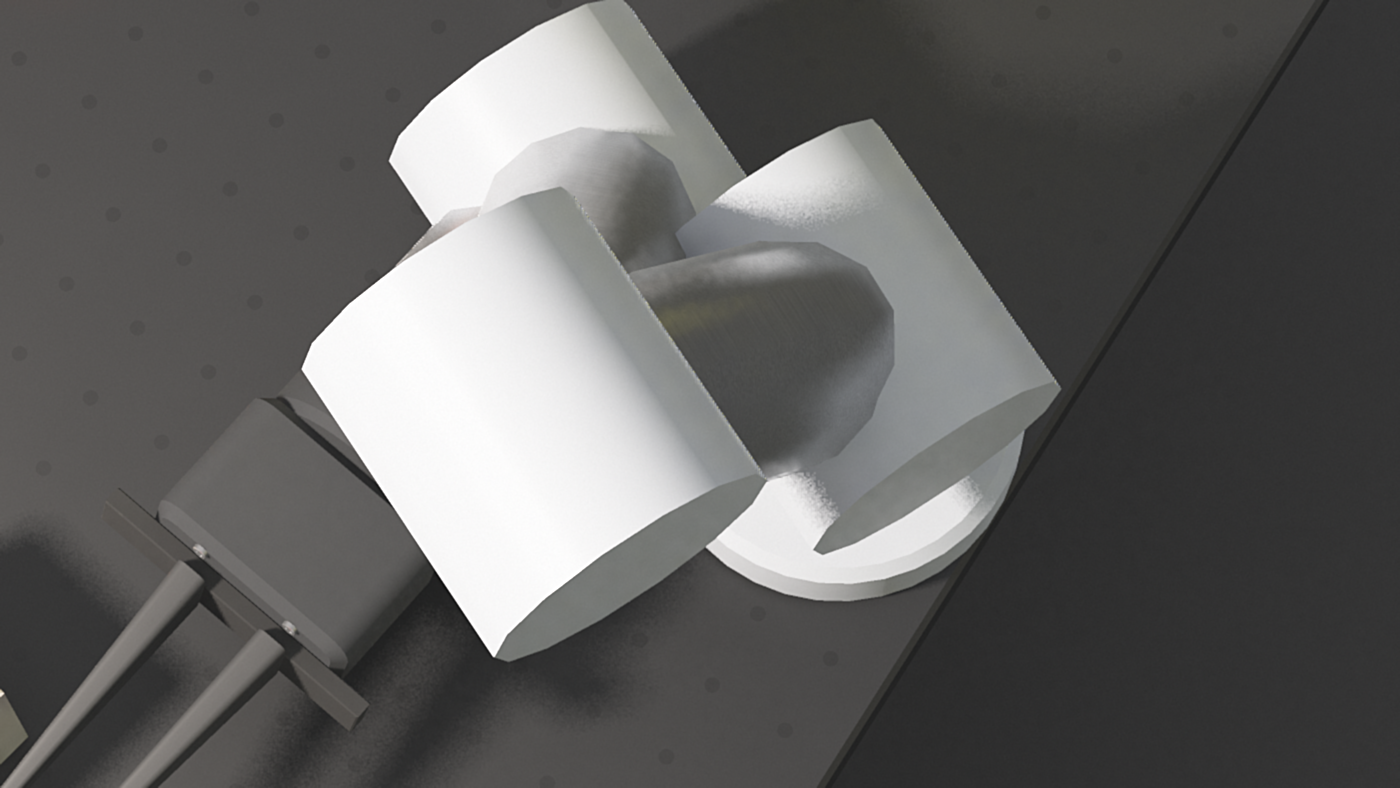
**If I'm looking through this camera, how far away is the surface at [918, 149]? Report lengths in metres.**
2.0

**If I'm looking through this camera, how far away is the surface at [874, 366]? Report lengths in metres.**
1.8

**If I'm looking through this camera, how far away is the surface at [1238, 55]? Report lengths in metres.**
2.0

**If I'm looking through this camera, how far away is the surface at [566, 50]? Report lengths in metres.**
1.9

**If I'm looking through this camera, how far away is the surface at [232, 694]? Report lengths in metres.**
1.8

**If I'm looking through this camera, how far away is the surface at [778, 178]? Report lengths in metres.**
1.8

